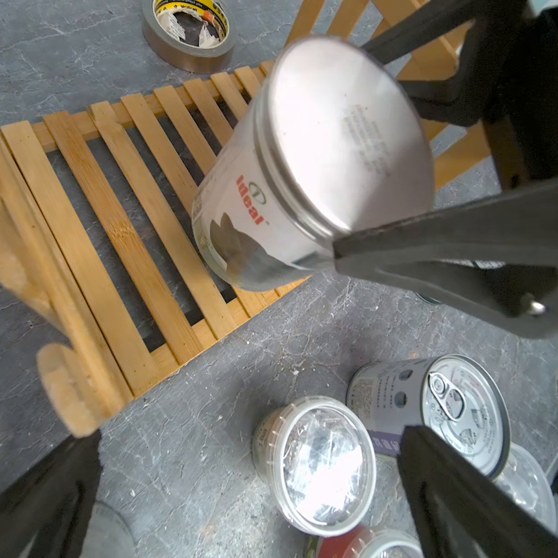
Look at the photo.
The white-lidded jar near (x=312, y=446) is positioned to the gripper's right.
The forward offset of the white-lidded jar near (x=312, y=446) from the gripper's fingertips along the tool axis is 6.1cm.
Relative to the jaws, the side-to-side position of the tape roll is 5.4cm left.
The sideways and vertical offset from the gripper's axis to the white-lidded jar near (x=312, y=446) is 4.0cm right and 8.7cm down.
